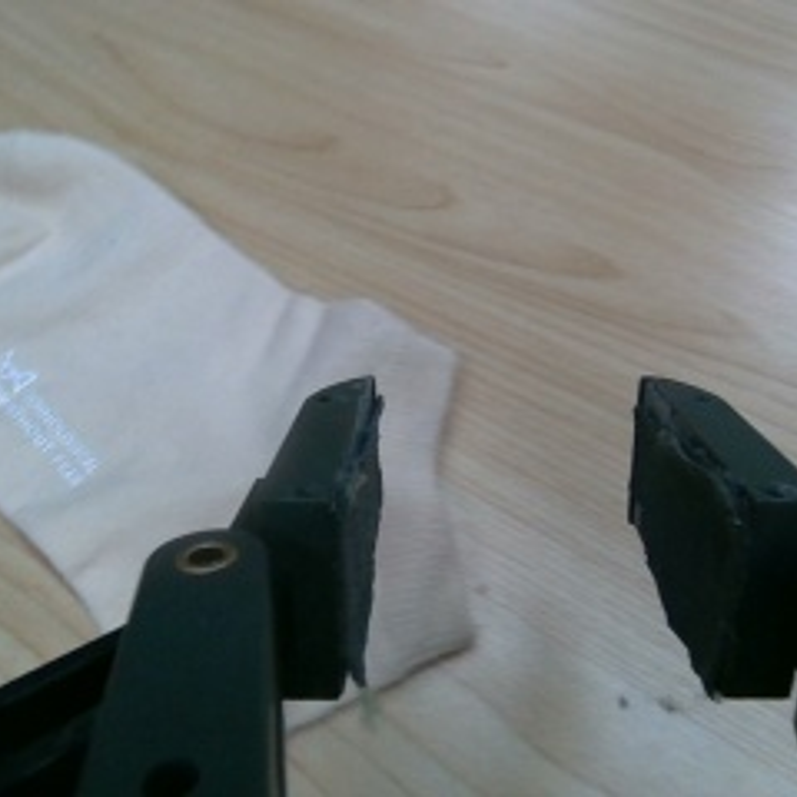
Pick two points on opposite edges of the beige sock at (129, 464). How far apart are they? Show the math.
Real size ≈ 8.7 cm
Edge pixels: (67, 576), (245, 261)
Apparent size = √((245 − 67)² + (576 − 261)²) = 362 px
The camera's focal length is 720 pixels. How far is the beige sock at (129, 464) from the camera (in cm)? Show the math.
Distance = focal length × real size / apparent size = 720 × 8.7 / 362 = 17.3 cm
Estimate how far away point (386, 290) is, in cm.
18.6
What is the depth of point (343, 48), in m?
0.238
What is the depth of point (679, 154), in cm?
21.5
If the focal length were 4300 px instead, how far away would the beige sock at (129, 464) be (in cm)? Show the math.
Distance = focal length × real size / apparent size = 4300 × 8.7 / 362 = 103.3 cm
